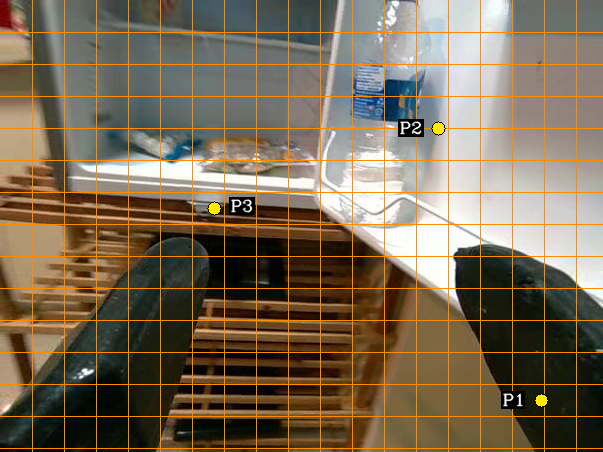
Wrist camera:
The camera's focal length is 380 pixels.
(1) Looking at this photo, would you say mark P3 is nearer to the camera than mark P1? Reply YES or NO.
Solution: NO.
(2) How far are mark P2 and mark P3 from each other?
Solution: I get 32.0 cm.
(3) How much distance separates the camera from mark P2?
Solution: Close to 34.2 cm.
